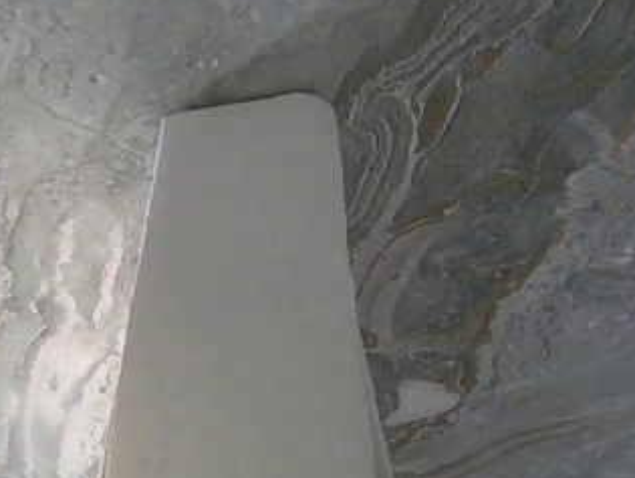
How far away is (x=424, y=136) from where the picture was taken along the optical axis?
0.479ft

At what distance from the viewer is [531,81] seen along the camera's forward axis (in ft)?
0.456

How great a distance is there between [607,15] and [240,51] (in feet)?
0.194

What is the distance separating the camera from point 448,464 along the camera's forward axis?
0.778 feet

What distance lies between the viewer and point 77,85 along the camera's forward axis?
13.1cm

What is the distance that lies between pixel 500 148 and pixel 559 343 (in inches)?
2.65

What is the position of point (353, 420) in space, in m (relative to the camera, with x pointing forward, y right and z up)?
(0.088, 0.004, -0.020)

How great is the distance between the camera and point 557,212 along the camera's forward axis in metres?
0.163

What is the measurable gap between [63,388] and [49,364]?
0.011 meters

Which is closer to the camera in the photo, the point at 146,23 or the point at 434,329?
the point at 146,23

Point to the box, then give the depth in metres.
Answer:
(244, 450), 0.085 metres

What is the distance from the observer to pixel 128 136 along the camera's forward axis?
0.460 feet

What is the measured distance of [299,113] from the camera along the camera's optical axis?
134 mm

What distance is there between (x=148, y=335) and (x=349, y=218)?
69 mm

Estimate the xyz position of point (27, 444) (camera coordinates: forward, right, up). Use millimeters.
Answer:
(214, -81, -58)

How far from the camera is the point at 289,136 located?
0.426 feet

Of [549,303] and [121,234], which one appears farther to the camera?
[549,303]

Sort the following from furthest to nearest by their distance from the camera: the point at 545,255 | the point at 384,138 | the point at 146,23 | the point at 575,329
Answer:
the point at 575,329 > the point at 545,255 > the point at 384,138 > the point at 146,23
